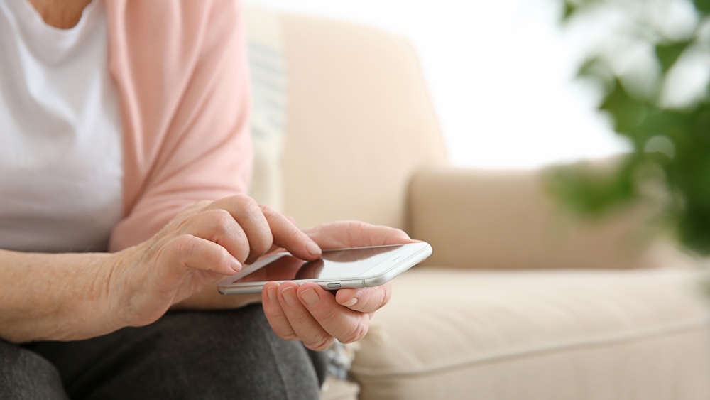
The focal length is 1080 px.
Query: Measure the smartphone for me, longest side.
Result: approximately 12.5 cm
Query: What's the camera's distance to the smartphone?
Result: approximately 63.0 cm
